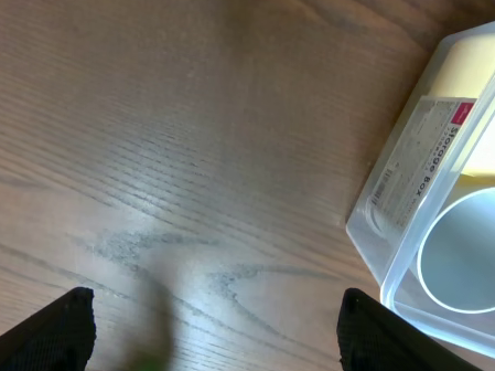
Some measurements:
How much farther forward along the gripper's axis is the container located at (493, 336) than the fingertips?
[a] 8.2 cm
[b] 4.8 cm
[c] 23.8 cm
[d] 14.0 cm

[a] 8.2 cm

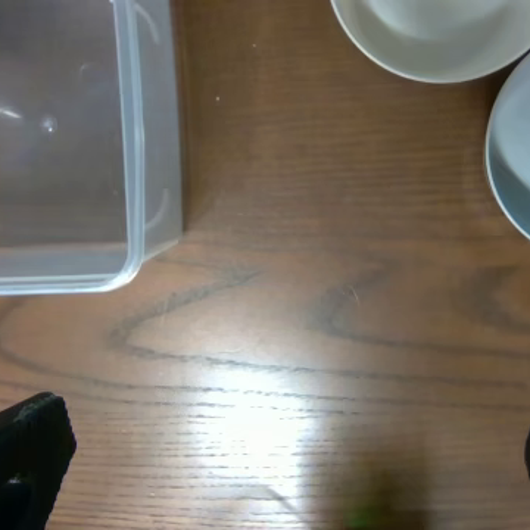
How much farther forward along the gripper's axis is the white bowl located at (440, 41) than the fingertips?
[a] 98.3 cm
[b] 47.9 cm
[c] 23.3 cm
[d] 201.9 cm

[c] 23.3 cm

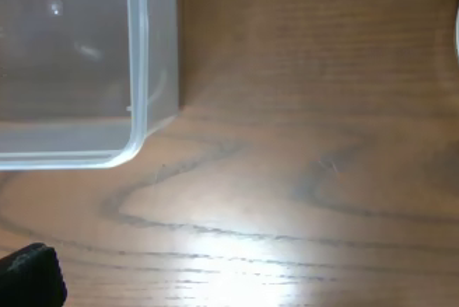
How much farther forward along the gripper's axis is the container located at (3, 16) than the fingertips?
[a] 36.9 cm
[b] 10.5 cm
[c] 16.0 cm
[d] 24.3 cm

[d] 24.3 cm

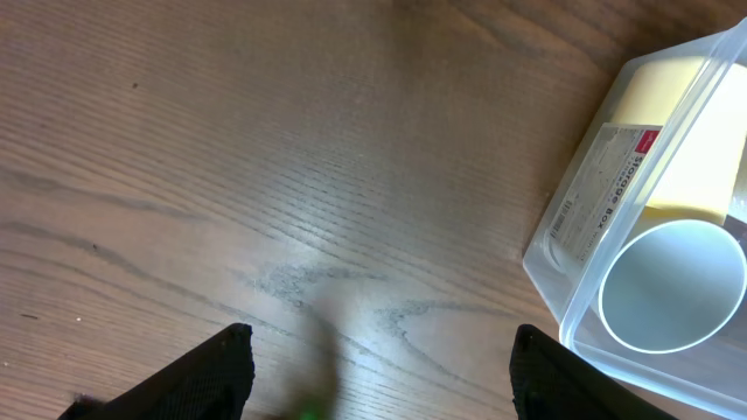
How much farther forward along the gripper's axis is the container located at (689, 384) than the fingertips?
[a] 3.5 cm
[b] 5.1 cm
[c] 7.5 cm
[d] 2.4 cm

[c] 7.5 cm

